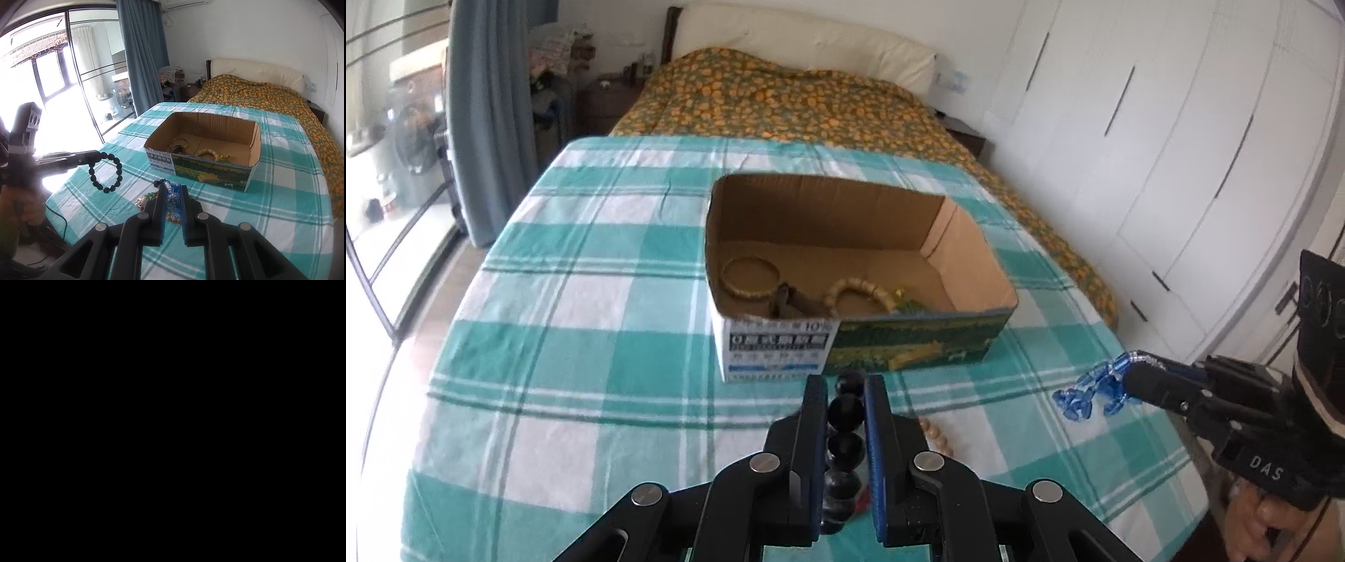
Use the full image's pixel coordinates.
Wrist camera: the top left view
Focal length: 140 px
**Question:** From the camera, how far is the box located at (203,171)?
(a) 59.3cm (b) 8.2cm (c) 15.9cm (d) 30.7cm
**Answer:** (d)

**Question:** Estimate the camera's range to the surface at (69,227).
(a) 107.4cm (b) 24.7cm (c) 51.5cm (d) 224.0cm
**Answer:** (b)

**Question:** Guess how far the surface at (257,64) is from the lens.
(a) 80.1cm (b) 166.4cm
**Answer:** (b)

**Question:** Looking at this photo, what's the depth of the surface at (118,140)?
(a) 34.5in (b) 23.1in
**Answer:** (b)

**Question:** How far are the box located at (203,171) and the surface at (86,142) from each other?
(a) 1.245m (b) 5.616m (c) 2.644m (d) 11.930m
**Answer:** (c)

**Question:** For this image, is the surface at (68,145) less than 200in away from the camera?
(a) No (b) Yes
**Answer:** (b)

